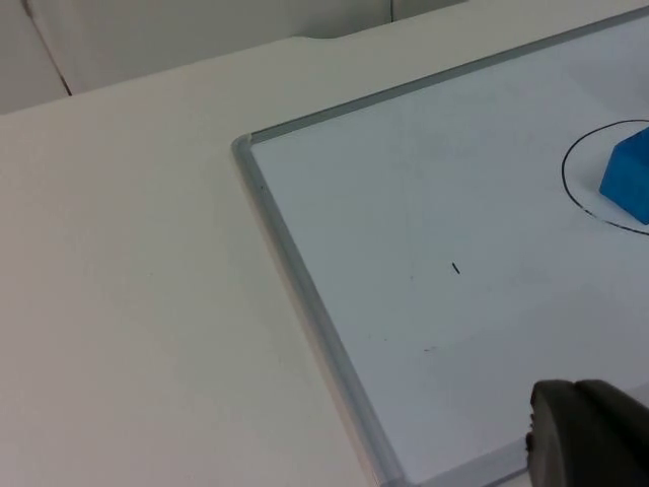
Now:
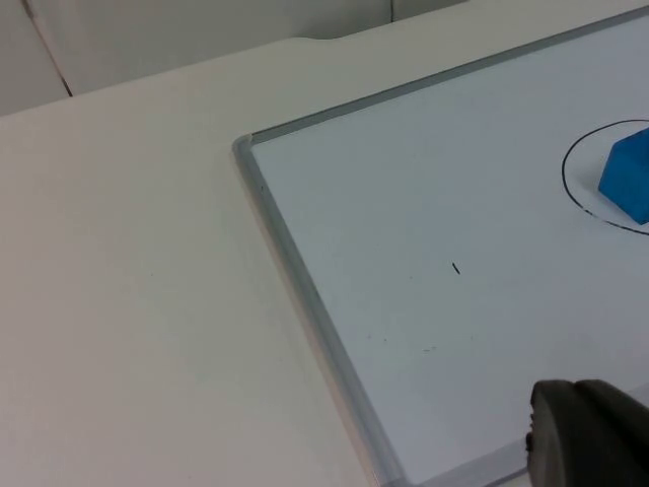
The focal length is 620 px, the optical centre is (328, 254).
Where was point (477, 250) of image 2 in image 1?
[477, 250]
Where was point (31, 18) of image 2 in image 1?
[30, 17]
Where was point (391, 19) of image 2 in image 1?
[391, 19]
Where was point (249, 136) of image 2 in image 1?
[249, 136]
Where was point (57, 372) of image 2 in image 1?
[55, 372]
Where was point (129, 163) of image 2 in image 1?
[128, 163]
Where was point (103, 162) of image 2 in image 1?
[102, 162]
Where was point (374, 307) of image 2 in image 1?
[374, 308]
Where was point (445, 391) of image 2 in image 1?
[445, 391]
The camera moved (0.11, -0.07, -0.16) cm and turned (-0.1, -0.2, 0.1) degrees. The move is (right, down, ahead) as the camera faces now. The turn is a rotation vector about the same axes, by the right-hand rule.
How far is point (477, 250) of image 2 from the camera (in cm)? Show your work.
In image 1: (477, 250)
Lens distortion: small
With the camera's turn undone = (477, 250) rotated by (0.1, 0.2, -0.1) degrees = (479, 249)
Parallax in x = 479 − 477 = 2 px, too small to triangulate
Depth by eye ≈ 49.2 cm
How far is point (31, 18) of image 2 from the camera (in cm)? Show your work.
In image 1: (30, 17)
Lens distortion: small
With the camera's turn undone = (30, 17) rotated by (0.1, 0.2, -0.1) degrees = (32, 17)
Parallax in x = 32 − 31 = 1 px, too small to triangulate
Depth by eye ≈ 64.4 cm
